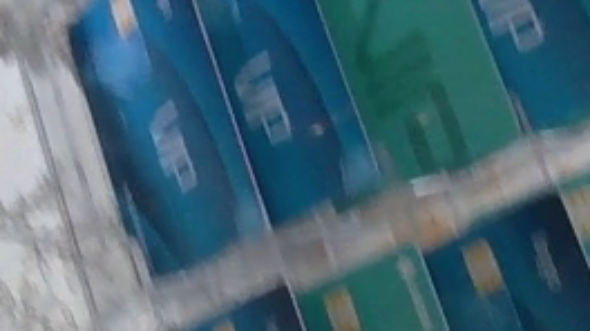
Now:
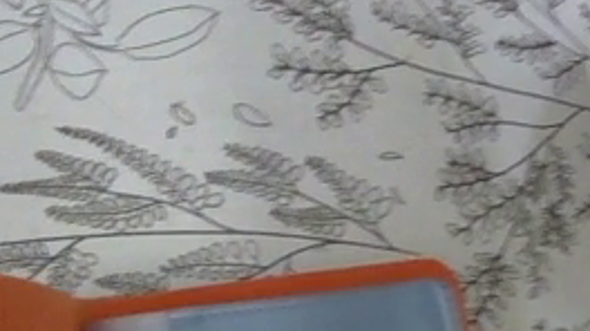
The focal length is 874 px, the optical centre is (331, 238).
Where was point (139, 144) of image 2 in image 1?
out of view
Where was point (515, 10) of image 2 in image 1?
out of view
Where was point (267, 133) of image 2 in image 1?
out of view
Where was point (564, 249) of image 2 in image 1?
out of view
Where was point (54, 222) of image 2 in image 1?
out of view
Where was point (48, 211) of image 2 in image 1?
out of view
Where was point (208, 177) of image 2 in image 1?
out of view
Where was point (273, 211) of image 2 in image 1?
out of view
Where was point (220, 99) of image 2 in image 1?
out of view
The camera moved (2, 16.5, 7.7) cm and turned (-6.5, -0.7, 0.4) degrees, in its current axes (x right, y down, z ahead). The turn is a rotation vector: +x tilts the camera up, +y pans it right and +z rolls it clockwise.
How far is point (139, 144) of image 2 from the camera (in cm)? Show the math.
Same point in image 1: out of view, so can't triangulate
Estimated depth ~ 14.7 cm
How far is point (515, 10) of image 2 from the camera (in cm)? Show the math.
Same point in image 1: out of view, so can't triangulate
Estimated depth ~ 19.7 cm
